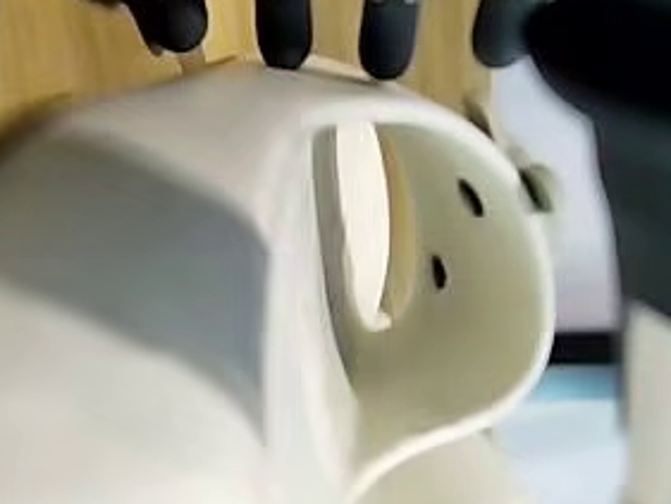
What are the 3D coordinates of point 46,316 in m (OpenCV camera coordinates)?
(-0.042, 0.009, 0.116)

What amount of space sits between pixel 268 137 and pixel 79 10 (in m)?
0.085

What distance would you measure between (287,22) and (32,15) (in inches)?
2.25

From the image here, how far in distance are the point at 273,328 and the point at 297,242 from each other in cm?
1.7

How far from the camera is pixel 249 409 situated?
0.119 metres

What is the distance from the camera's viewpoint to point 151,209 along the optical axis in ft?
0.402

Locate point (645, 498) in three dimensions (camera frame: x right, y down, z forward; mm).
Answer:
(49, 38, 117)

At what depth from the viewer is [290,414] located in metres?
0.129

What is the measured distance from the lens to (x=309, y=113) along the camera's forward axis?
13.8 centimetres

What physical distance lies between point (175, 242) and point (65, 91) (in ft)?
0.271

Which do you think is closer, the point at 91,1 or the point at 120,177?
the point at 120,177

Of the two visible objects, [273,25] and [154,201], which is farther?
[273,25]

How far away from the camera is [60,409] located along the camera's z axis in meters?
0.109

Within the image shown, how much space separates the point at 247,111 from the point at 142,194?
0.026 m

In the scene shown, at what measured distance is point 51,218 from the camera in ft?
0.406

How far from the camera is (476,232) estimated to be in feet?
0.541

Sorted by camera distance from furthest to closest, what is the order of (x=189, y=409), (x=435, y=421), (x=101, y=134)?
(x=435, y=421)
(x=101, y=134)
(x=189, y=409)

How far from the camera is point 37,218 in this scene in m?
0.124

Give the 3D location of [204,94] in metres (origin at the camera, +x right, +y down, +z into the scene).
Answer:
(-0.025, -0.030, 0.143)

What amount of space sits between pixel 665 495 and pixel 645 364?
0.034m

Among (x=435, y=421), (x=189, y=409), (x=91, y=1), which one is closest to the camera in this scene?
(x=189, y=409)

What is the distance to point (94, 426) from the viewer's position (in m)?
0.110

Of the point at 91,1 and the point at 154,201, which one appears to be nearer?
the point at 154,201
